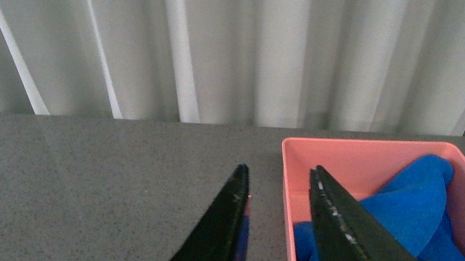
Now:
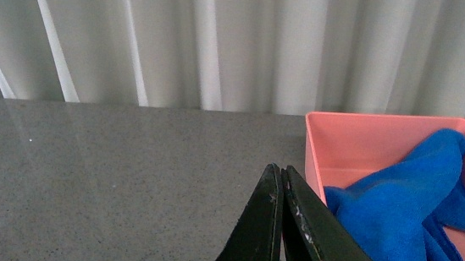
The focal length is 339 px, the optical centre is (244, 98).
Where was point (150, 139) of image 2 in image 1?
[122, 159]
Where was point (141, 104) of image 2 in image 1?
[115, 116]
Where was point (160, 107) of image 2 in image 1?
[135, 120]
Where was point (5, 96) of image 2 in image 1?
out of view
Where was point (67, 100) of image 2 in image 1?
[36, 112]
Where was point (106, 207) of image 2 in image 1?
[70, 244]
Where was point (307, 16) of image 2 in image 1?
[287, 27]
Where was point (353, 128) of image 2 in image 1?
[334, 153]
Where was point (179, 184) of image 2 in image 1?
[149, 214]
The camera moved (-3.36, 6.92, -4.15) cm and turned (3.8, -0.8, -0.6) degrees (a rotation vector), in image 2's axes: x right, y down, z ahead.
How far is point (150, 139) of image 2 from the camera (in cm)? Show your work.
Match in image 1: (122, 159)
Lens distortion: small
Corrected for the turn = (122, 159) rotated by (-3.8, 0.8, 0.6) degrees = (125, 181)
Parallax in y = 181 - 139 = 42 px
Pixels from centre = 181 - 98 = 83 px
Depth = (focal length * move down - pixels from centre * move ahead) / parallax = (339 * 6.92 - 83 * (-4.15)) / 42 = (2345.88 - (-344.45)) / 42 = 2690.33 / 42 = 64.1 cm
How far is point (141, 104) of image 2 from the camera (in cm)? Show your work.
Match in image 1: (115, 116)
Lens distortion: small
Corrected for the turn = (115, 116) rotated by (-3.8, 0.8, 0.6) degrees = (119, 137)
Parallax in y = 137 - 104 = 33 px
Pixels from centre = 137 - 98 = 39 px
Depth = (focal length * move down - pixels from centre * move ahead) / parallax = (339 * 6.92 - 39 * (-4.15)) / 33 = (2345.88 - (-161.85)) / 33 = 2507.73 / 33 = 76.0 cm
